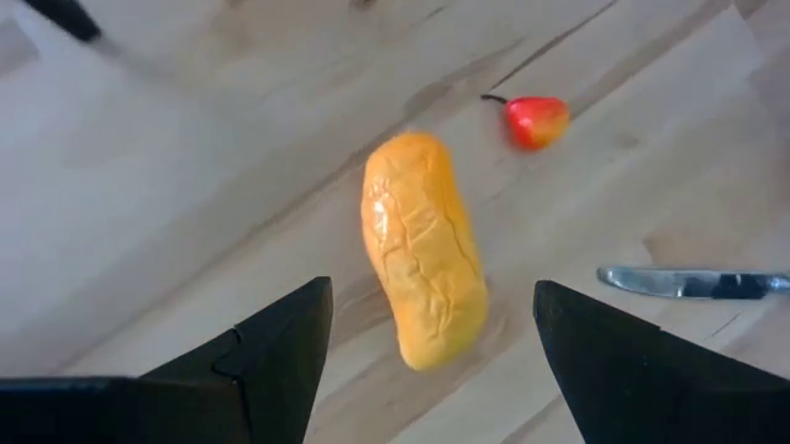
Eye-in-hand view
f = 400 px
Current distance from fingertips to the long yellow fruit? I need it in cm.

7 cm

